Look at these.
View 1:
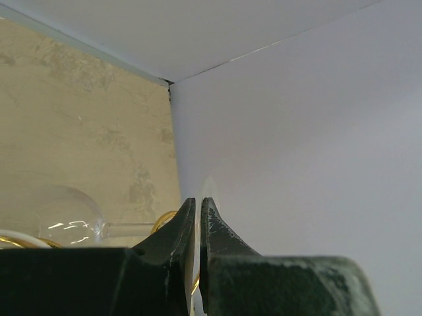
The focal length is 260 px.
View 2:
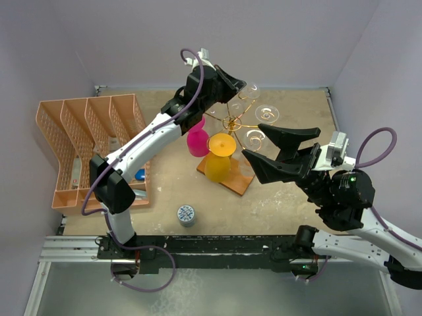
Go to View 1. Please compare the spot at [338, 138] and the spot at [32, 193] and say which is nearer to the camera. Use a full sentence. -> The nearer to the camera, of the spot at [338, 138] and the spot at [32, 193], is the spot at [32, 193].
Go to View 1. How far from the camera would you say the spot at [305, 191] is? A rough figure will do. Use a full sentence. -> The spot at [305, 191] has a depth from the camera of 0.61 m.
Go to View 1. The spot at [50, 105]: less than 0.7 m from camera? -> yes
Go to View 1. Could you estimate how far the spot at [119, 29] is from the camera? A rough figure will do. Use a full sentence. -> The spot at [119, 29] is at a depth of 0.52 m.
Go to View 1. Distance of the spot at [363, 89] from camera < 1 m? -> yes
